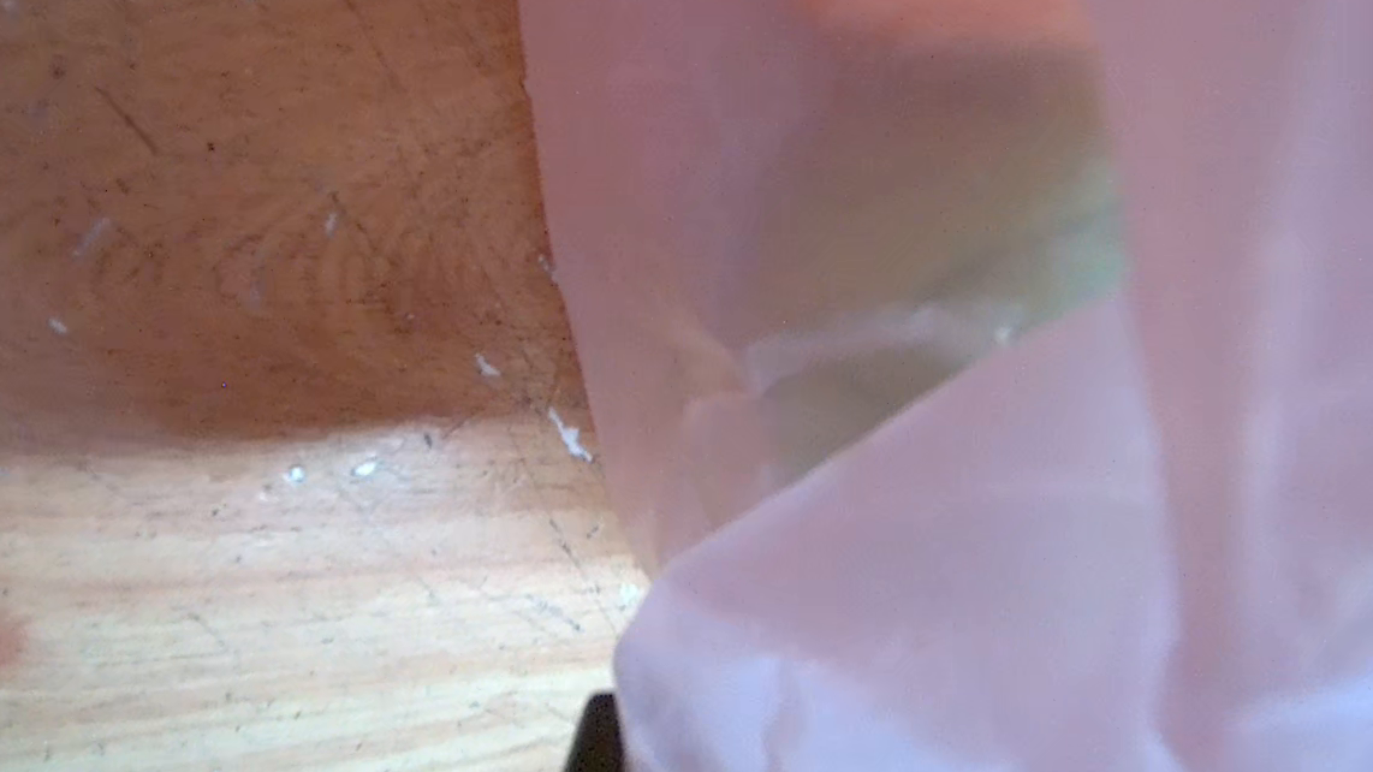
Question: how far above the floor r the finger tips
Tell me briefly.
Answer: I'd estimate 0.046 meters.

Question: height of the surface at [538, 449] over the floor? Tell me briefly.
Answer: It's 0.000 meters up.

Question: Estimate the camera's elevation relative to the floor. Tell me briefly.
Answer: It's 0.111 meters up.

